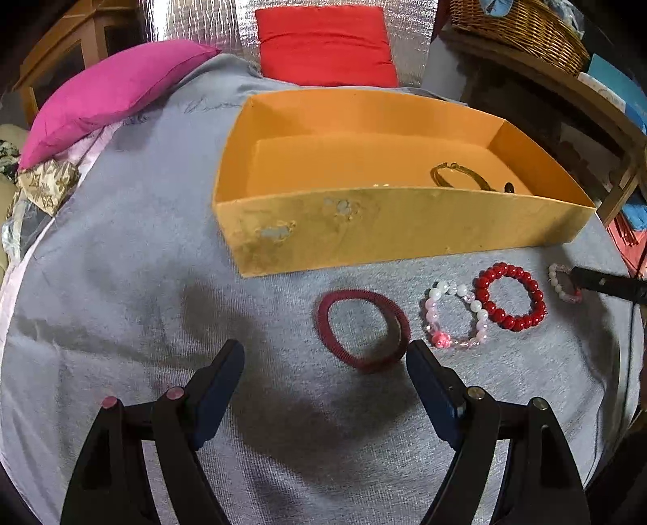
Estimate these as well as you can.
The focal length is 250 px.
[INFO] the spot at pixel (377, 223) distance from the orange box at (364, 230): 0.8 cm
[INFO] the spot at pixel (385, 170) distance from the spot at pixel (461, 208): 11.6 cm
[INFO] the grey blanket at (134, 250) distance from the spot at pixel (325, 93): 24.9 cm
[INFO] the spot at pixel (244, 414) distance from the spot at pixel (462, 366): 12.4 cm
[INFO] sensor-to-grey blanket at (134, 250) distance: 16.5 cm
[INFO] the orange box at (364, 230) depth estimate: 13.2 cm
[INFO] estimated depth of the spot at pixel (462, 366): 12.2 cm
